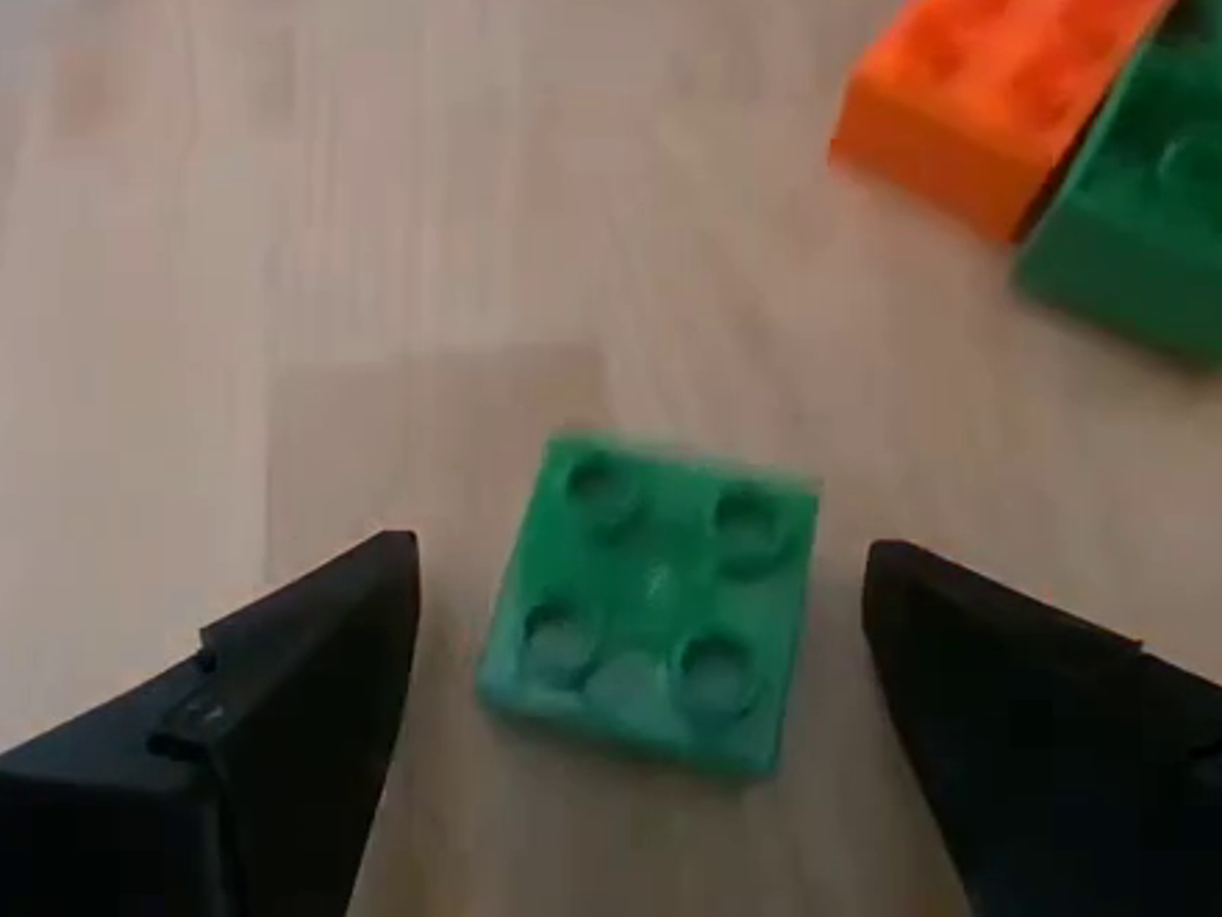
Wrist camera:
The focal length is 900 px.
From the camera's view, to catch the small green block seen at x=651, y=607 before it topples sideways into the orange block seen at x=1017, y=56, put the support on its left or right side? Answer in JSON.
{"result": "right"}

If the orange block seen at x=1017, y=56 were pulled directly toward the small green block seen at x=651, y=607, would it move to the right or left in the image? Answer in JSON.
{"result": "left"}

